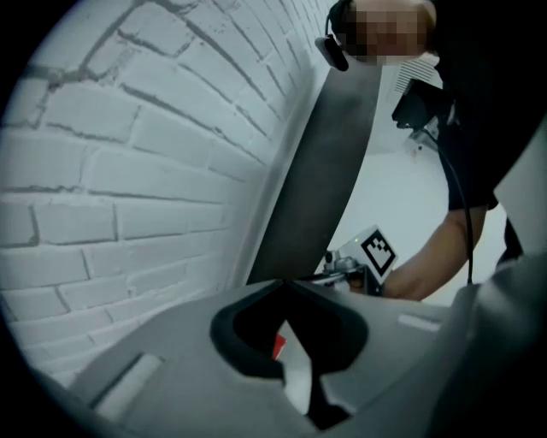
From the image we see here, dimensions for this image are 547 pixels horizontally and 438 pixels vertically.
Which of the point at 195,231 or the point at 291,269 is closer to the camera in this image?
the point at 195,231

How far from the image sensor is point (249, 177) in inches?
12.08

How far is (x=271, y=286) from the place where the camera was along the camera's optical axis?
3.79 inches

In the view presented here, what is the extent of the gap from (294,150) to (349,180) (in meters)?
0.192

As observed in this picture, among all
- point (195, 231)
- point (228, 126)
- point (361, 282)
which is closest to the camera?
point (361, 282)

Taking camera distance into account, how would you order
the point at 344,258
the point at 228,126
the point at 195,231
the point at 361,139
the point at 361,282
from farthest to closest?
1. the point at 361,139
2. the point at 195,231
3. the point at 228,126
4. the point at 344,258
5. the point at 361,282

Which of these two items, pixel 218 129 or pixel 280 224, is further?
pixel 280 224

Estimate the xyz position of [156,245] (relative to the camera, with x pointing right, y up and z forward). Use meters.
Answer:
(-0.198, -0.047, 0.169)

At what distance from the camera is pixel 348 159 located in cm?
32.7

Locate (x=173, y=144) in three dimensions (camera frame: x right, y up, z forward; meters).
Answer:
(-0.140, 0.102, 0.137)

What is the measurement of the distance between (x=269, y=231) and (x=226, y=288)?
0.261 metres

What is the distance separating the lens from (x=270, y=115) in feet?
0.848

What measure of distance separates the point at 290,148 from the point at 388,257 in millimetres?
365

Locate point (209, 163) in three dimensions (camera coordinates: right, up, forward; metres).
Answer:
(-0.114, 0.095, 0.202)

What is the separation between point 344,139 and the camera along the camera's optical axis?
32.7cm

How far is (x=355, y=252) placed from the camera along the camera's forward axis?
151 mm

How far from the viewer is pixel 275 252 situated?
1.382 ft

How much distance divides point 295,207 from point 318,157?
169 millimetres

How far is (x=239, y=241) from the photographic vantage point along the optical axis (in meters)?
0.385

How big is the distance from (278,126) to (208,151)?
20.5 centimetres

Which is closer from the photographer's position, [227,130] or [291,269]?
[227,130]

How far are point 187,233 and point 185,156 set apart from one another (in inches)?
5.49

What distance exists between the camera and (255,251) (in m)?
0.439
